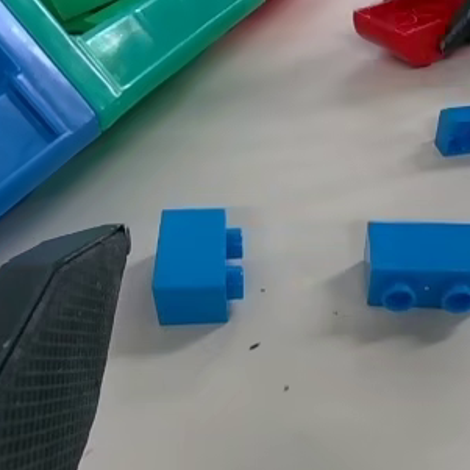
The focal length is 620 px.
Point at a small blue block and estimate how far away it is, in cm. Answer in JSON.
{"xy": [195, 286], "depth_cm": 15.8}
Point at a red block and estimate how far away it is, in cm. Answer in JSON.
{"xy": [408, 25], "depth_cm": 27.7}
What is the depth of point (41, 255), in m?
0.079
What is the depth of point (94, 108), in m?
0.189
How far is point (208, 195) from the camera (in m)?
0.208
